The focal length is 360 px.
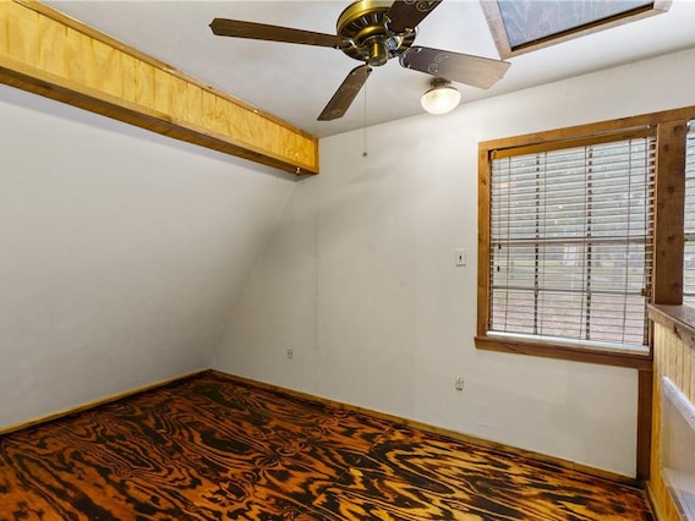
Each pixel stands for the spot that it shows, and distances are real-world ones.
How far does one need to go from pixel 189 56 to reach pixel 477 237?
212 cm

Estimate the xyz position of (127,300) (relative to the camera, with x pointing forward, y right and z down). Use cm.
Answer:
(293, -183, 33)

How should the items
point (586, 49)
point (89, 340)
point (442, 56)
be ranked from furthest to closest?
1. point (89, 340)
2. point (586, 49)
3. point (442, 56)

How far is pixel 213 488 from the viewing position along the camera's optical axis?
2122 mm

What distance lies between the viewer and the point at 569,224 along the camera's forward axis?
2342 millimetres

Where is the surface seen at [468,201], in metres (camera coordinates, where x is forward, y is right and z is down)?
(2.61, 0.88, -0.43)

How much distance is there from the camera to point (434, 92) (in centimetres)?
217

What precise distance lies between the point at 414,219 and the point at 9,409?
11.4ft

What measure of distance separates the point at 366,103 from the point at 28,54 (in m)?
1.84

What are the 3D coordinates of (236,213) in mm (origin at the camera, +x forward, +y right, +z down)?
(3111, -975, -413)

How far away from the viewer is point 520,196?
2491 millimetres

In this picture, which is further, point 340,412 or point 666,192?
point 340,412

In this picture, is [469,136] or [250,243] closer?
[469,136]

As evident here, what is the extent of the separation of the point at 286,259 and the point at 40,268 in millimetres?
1893

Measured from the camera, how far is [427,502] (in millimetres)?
2022

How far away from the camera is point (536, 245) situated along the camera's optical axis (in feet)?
8.02

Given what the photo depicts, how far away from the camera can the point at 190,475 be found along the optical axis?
226 centimetres

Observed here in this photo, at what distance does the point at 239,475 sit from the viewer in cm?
226

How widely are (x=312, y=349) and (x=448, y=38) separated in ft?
8.77

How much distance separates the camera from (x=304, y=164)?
3.06 m

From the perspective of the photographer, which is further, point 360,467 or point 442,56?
point 360,467

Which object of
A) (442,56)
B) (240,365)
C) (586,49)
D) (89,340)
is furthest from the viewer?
(240,365)

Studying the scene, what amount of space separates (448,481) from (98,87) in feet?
9.48
